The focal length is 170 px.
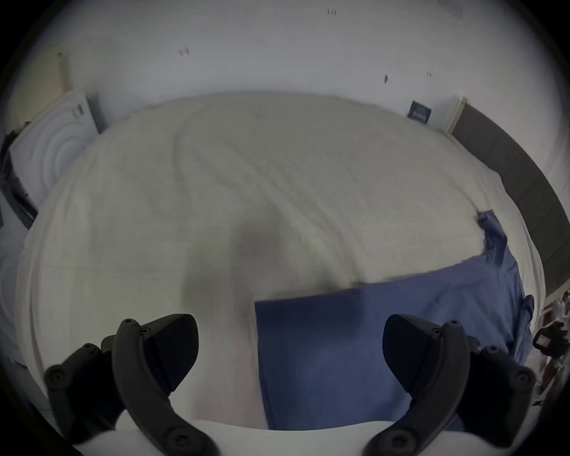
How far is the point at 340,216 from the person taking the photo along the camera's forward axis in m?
0.20

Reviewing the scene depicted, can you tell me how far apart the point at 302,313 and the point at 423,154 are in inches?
20.01

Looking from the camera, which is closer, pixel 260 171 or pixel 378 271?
pixel 378 271

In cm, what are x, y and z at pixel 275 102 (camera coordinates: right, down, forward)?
(-3.7, -47.4, 55.2)

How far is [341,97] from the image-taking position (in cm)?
67.7

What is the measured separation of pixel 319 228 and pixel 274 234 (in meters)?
0.05

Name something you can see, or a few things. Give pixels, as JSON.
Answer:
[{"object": "shirt", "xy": [407, 298]}]

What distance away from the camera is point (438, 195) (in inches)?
9.88

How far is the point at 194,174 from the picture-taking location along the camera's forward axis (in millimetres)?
246

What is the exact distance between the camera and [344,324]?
132 mm

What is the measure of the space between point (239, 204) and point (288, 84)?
0.76 metres

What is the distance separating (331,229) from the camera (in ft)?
0.63

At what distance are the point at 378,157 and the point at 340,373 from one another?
365 mm

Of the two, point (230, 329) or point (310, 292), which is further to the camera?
point (310, 292)

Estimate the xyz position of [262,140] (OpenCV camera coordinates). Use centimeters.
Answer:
(-4.5, -17.4, 31.8)

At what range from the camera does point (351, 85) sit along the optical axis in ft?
2.05

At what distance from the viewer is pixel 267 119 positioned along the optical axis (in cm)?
41.1

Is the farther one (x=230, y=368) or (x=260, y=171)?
(x=260, y=171)
